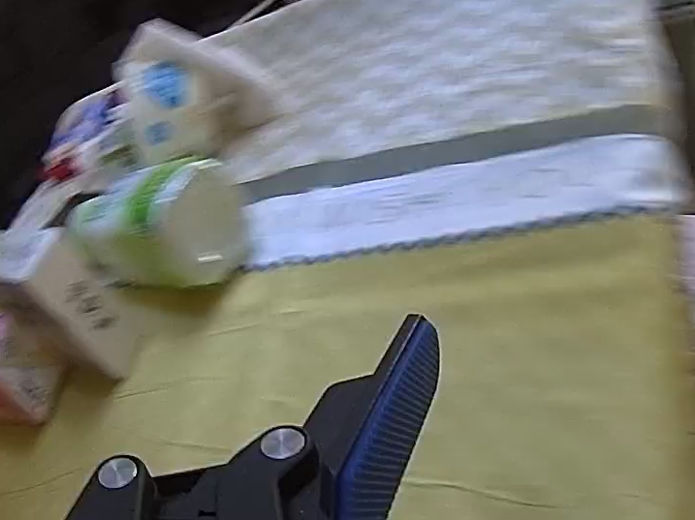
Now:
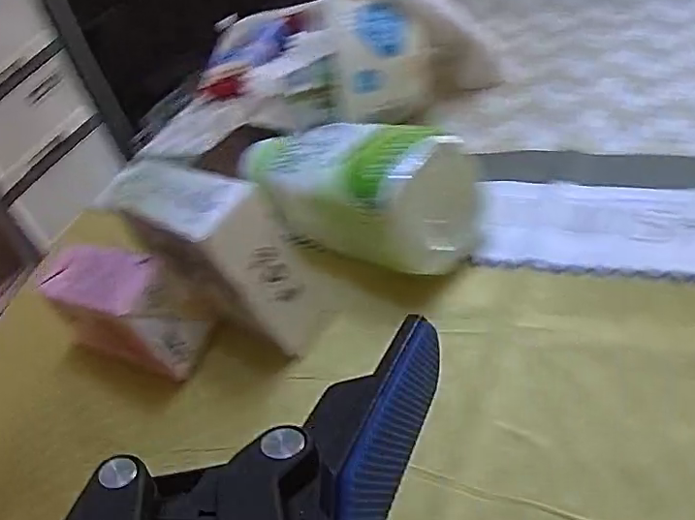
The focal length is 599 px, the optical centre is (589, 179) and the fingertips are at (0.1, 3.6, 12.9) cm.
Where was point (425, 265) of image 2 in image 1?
[200, 277]
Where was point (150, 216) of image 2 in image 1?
out of view
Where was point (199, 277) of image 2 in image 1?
[38, 323]
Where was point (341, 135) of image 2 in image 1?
[131, 180]
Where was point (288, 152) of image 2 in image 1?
[96, 204]
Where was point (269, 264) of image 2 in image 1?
[83, 297]
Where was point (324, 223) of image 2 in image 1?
[126, 259]
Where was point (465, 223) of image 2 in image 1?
[235, 236]
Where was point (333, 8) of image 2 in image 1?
[127, 73]
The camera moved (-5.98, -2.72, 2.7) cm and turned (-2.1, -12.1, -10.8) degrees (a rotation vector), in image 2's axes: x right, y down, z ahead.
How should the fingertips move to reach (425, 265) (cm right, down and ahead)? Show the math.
Same point in image 1: (200, 277)
Lens distortion: large, but it mostly cancels out here
Without the rotation = (200, 277) rotated by (2.1, 12.1, 10.8) degrees = (353, 190)
Parallax in y = 190 - 265 = -75 px
Pixels from centre = 190 - 179 = 11 px
Depth = (focal length * move down - pixels from centre * move ahead) / parallax = (599 * (-2.72) - 11 * 2.7) / (-75) = (-1629.28 - 29.7) / (-75) = -1658.98 / (-75) = 22.1 cm
Right of the camera ≈ -6.3 cm
Down from the camera ≈ 3.3 cm
From the fingertips = (right, down, depth) - fingertips = (-6.3, 3.3, 22.1) - (0.1, 3.6, 12.9) = (-6.4, -0.3, 9.2) cm
Between the fingers? no
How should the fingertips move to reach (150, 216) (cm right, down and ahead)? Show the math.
Same point in image 1: out of view, so can't triangulate
Depth ≈ 20.4 cm
Right of the camera ≈ -18.7 cm
Down from the camera ≈ 1.6 cm
From the fingertips = (right, down, depth) - fingertips = (-18.7, 1.6, 20.4) - (0.1, 3.6, 12.9) = (-18.8, -2.0, 7.5) cm
Between the fingers? no
